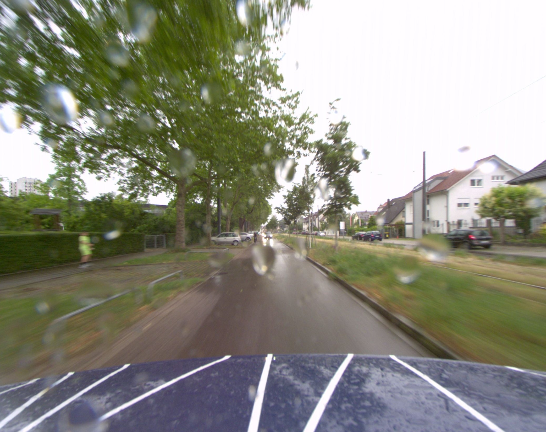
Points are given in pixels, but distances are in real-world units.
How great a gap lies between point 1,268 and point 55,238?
2.28m

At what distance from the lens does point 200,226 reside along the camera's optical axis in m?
32.7

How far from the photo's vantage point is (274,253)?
18295 millimetres

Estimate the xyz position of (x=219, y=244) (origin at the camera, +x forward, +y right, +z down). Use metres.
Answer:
(26.31, -6.04, 3.23)

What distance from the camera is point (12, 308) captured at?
15.7 ft

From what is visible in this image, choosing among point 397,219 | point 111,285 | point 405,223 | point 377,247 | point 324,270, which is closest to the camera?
point 111,285

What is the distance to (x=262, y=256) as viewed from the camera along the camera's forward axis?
1605cm

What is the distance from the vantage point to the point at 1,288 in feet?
22.4

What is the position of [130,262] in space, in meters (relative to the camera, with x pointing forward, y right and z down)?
(11.74, -7.19, 2.34)

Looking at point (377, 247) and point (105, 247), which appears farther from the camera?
point (377, 247)

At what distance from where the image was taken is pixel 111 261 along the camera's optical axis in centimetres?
1273

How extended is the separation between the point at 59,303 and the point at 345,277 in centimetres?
750

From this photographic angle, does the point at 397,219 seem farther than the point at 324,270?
Yes

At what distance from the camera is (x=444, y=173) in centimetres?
4121

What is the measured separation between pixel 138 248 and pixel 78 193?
57.6 feet

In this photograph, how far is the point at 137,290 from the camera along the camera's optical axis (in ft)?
22.7

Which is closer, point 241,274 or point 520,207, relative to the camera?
point 241,274

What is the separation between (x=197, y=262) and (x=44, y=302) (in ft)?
24.9

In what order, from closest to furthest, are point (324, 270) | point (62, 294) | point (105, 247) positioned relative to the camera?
point (62, 294)
point (324, 270)
point (105, 247)

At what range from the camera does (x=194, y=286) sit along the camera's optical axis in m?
7.35

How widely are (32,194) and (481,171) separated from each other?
2364 inches

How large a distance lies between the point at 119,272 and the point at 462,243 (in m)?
23.8

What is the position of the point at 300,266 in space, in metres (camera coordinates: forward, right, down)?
(11.07, 1.28, 2.38)
